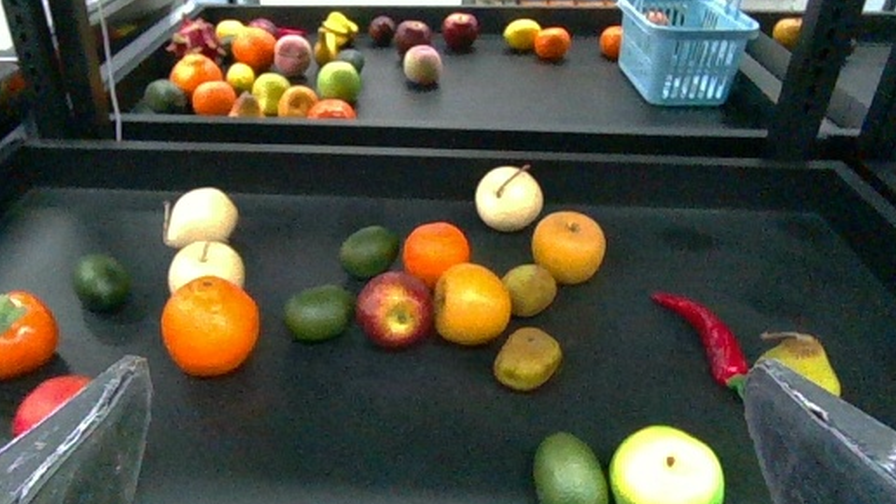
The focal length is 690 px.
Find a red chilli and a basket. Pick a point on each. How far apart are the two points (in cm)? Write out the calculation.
Red chilli: at (719, 341), depth ≈ 70.1 cm
Basket: at (685, 59), depth ≈ 124.6 cm
Offset in the image plane ≈ 46.6 cm
Depth offset = 124.6 - 70.1 = 54.5 cm
Distance = √(offset in the image plane² + depth offset²) = √(46.6² + 54.5²) = 71.7 cm
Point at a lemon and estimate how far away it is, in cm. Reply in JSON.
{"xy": [521, 30], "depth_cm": 156.8}
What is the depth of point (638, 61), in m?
1.329
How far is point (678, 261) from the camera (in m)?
0.874
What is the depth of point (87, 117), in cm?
107.5
